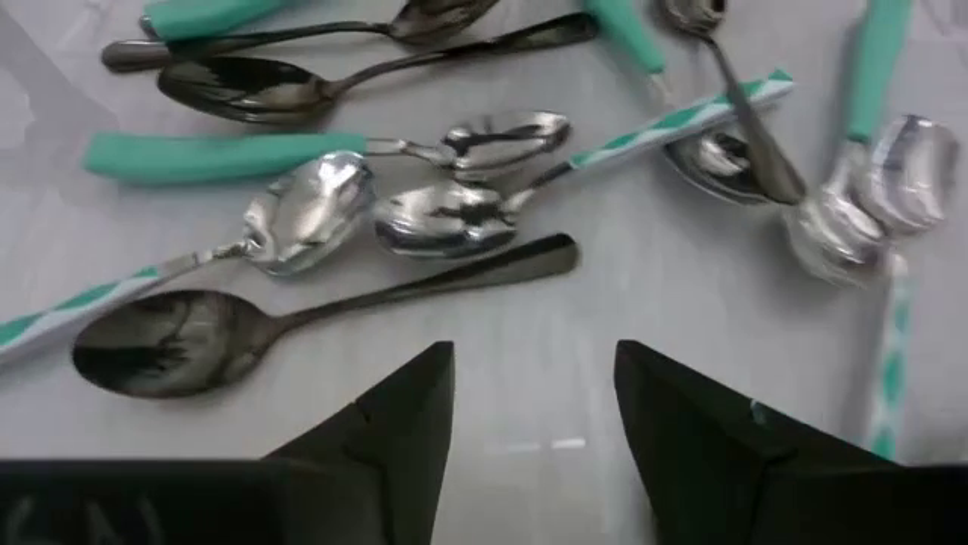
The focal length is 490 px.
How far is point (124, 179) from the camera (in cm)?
20.5
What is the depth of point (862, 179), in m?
0.19
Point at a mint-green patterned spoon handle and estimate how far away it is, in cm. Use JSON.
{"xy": [38, 327], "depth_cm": 16.3}
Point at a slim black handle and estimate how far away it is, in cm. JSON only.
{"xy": [129, 55], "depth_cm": 23.5}
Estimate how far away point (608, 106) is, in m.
0.23
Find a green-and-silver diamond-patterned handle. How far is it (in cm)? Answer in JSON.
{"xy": [693, 118], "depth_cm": 20.2}
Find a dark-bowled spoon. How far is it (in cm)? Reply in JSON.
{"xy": [176, 345], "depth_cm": 15.1}
